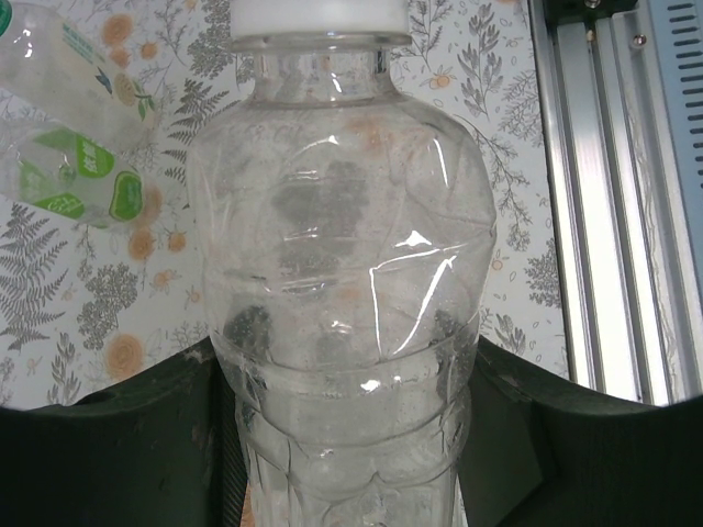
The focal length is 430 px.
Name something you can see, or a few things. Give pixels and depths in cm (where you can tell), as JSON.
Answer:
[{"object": "clear bottle", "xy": [341, 275]}, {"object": "labelled green-and-white bottle", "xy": [77, 143], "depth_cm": 33.4}, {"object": "aluminium rail", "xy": [615, 198], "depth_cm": 33.1}]

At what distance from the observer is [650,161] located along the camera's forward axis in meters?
0.330

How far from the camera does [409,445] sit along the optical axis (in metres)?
0.078

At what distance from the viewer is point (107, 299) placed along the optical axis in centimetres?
41.1

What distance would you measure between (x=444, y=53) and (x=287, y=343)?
0.384m

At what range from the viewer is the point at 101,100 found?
367 mm

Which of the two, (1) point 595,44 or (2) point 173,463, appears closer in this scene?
(2) point 173,463

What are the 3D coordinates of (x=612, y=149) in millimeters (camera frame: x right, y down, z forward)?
(210, -91, 338)

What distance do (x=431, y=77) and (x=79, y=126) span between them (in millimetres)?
319

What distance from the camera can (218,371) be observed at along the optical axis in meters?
0.101

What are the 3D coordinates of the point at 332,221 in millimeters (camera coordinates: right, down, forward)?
(-2, -7, 71)

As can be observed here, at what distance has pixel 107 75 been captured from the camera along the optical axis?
1.210 ft

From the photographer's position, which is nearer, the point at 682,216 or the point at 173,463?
the point at 173,463

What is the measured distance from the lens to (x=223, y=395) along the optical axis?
10.3cm

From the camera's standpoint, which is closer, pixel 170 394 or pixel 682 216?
pixel 170 394

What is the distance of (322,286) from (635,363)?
1.065 ft

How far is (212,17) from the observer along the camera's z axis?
449mm

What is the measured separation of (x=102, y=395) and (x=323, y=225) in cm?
5.0
